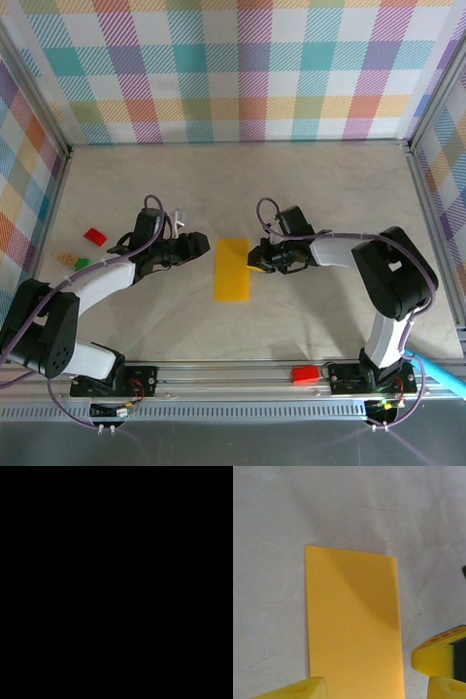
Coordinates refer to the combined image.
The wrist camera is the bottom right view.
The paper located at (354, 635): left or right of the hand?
Left.
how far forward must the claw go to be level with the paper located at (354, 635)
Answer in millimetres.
~99 mm.
